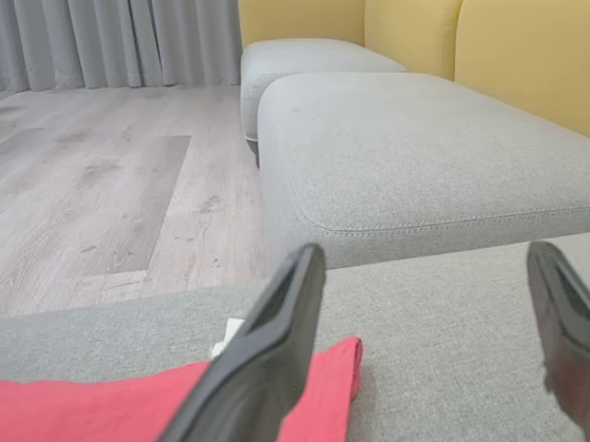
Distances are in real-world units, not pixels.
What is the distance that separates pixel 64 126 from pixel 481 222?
237.0 centimetres

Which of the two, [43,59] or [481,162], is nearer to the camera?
[481,162]

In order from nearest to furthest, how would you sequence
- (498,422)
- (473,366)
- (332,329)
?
(498,422), (473,366), (332,329)

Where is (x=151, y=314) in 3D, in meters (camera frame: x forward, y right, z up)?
(0.375, -0.092, -0.063)

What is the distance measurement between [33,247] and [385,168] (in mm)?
1036

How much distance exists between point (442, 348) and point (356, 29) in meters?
2.600

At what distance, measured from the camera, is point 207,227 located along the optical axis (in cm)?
142.1

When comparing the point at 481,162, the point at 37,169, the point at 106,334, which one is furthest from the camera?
the point at 37,169

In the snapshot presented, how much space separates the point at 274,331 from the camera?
81 mm

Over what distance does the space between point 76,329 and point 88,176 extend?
5.287 feet

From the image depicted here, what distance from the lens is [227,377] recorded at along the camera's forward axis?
0.075 metres

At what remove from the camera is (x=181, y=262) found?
1.256 metres

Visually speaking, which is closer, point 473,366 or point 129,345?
point 473,366

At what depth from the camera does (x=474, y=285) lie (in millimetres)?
353

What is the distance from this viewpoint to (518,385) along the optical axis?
0.244 meters

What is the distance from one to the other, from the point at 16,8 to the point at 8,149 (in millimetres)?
1501

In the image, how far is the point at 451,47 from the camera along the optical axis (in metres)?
1.579

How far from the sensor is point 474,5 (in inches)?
54.59

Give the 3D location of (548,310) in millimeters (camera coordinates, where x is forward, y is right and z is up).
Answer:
(82, 43, -16)

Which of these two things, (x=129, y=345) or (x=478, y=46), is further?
(x=478, y=46)

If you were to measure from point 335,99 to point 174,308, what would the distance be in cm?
76.8

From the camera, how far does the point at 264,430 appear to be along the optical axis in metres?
0.074

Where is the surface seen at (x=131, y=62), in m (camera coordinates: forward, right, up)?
(3.495, -0.978, 0.981)
